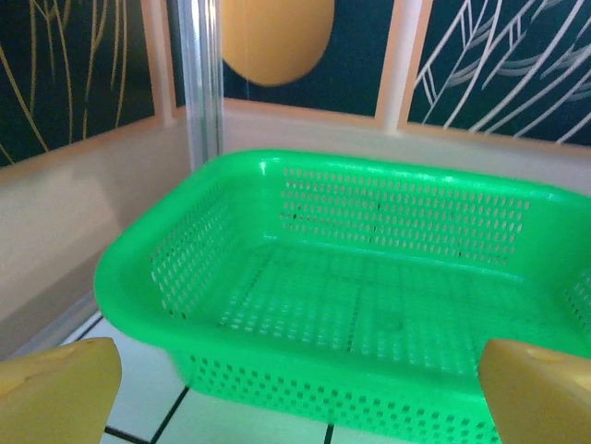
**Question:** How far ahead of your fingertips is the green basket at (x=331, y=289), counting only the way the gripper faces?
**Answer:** Roughly 20.9 centimetres.

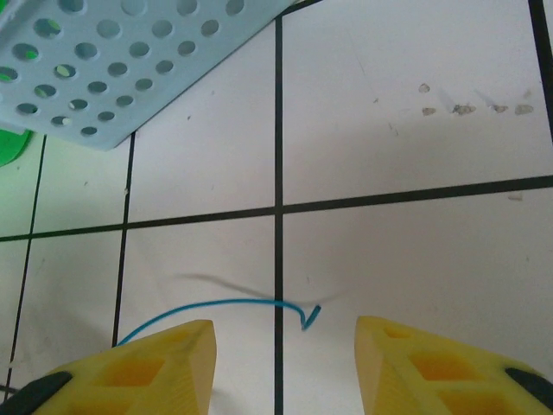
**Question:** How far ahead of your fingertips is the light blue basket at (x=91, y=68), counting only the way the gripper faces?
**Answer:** Roughly 9.5 centimetres.

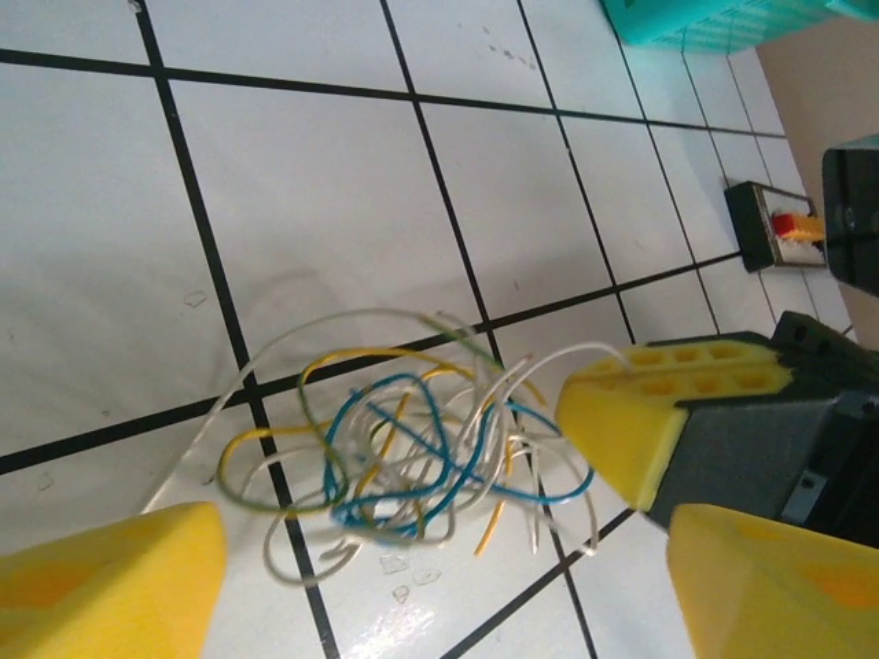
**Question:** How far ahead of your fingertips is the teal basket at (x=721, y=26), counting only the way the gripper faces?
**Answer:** Roughly 33.5 centimetres.

